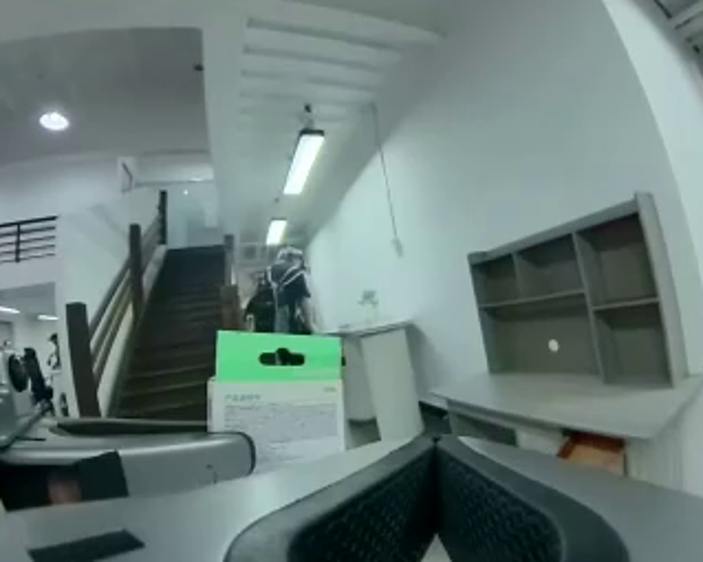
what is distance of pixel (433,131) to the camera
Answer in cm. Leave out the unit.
168

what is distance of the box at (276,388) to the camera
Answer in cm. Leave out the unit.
16

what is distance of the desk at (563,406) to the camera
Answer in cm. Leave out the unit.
75

